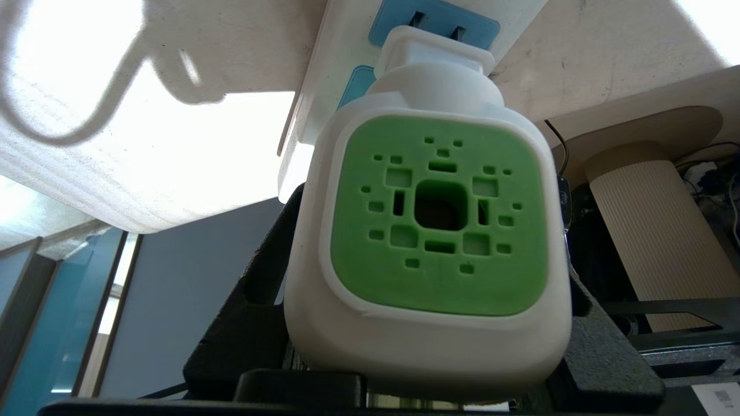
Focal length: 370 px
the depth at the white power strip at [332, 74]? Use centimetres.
14.4 centimeters.
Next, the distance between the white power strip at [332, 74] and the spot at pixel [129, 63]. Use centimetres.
8.0 centimeters.
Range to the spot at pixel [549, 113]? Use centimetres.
18.5 centimeters.
